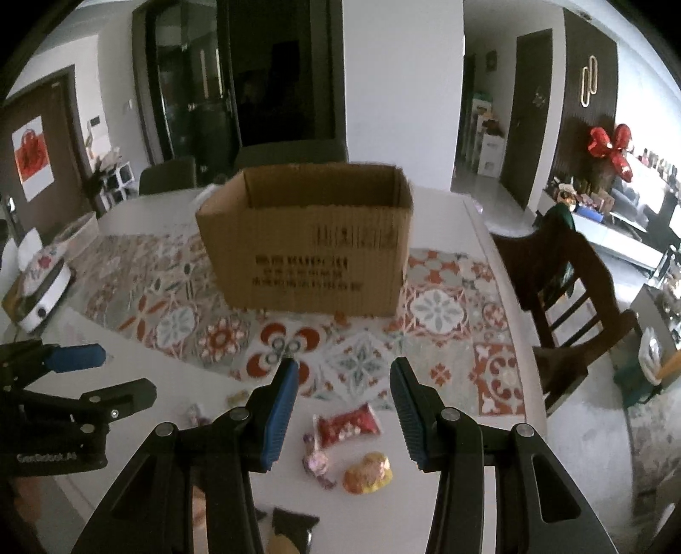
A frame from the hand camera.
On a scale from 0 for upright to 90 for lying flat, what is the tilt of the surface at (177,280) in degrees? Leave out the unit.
90
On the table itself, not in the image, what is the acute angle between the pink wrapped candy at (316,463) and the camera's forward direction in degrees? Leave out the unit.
15
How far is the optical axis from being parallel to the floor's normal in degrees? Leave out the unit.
49
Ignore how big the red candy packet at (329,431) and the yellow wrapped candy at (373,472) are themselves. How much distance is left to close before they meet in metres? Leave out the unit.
0.02
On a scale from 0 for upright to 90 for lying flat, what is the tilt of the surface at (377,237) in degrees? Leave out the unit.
0
